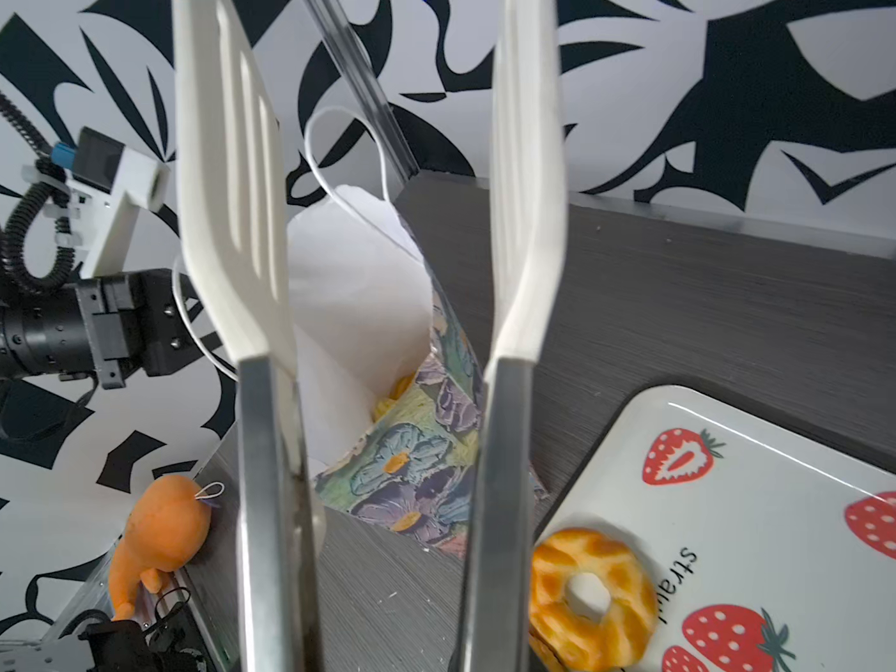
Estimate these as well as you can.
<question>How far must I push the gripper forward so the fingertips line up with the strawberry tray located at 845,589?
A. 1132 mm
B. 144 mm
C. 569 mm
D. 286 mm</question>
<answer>B.</answer>
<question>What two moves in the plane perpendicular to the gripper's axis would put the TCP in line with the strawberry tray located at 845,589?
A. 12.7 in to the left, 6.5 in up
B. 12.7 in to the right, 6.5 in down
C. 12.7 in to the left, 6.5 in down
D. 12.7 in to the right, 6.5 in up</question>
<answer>B.</answer>
